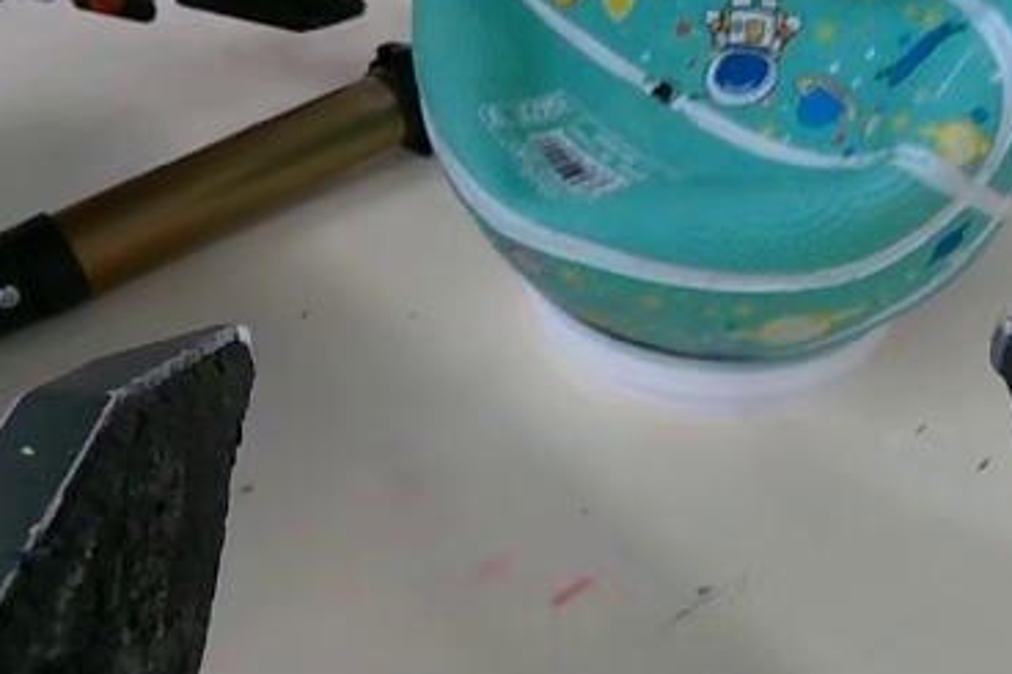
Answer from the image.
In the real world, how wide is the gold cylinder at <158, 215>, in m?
The width across the gold cylinder at <158, 215> works out to 0.028 meters.
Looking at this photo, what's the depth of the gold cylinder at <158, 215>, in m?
The camera is separated from the gold cylinder at <158, 215> by 0.355 meters.
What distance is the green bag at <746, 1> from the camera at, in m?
The range from the camera to the green bag at <746, 1> is 0.289 meters.
